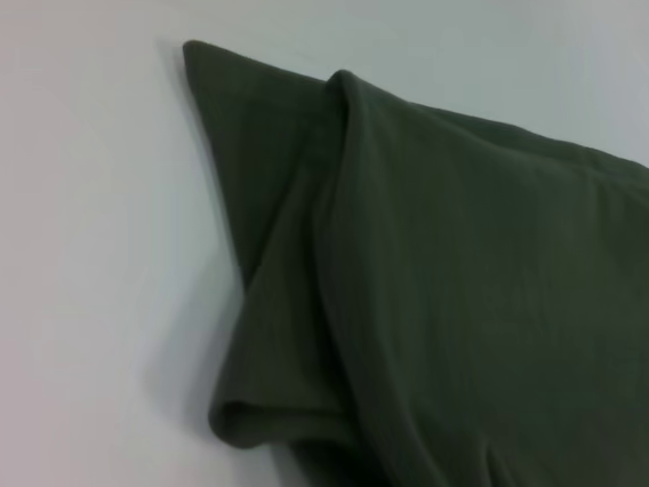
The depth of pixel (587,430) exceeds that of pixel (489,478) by 4.2cm.
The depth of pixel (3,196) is 20.4cm.
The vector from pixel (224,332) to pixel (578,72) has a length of 36.4cm.
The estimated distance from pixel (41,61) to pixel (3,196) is 5.9cm.
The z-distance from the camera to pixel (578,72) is 48.2cm.
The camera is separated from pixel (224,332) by 21.8cm.
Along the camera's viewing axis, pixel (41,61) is 23.9cm out.
